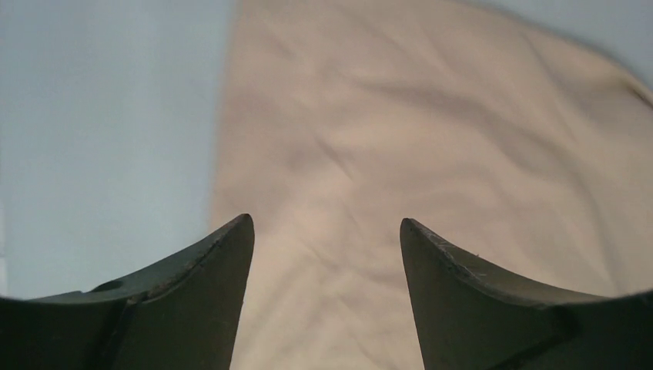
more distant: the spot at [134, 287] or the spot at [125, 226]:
the spot at [125, 226]
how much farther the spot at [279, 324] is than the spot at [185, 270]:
22.8 centimetres
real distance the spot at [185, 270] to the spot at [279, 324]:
25.3 centimetres
